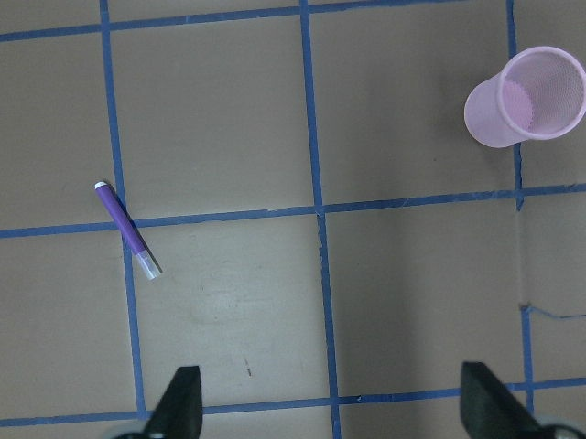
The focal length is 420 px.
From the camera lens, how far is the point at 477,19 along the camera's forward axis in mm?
507

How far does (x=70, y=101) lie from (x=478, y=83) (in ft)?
1.632

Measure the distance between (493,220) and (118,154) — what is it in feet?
1.533

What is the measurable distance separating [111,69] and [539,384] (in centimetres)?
65.6

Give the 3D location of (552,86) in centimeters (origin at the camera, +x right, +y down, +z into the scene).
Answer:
(27.4, -14.4, 45.1)

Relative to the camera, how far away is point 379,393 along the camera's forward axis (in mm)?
531

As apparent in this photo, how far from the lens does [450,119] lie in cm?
51.3

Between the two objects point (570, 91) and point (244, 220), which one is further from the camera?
point (244, 220)

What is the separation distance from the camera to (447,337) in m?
0.525

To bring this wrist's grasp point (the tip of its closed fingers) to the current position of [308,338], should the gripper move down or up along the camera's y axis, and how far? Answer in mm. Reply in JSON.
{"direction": "down", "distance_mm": 89}

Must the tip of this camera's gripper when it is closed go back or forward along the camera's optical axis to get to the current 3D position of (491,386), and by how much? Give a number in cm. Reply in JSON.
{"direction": "back", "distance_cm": 3.4}

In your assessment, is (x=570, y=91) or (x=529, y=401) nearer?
(x=570, y=91)

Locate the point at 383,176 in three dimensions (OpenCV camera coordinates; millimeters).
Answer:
(107, -54, 518)

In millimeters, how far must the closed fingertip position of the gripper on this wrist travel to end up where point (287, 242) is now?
366

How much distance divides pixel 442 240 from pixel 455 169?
3.47 inches

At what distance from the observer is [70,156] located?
525mm

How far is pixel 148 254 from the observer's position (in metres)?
0.527

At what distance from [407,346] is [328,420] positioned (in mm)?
137

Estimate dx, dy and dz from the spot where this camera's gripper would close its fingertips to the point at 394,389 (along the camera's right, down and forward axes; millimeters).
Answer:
(111, 152, 370)

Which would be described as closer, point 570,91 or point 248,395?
point 570,91

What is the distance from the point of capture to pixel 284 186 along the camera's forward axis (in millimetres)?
521

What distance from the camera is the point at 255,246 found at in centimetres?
52.6

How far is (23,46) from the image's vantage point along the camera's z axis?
51.9cm

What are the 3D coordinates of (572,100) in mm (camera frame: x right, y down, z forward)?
(278, -122, 425)

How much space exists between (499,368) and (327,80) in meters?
0.414
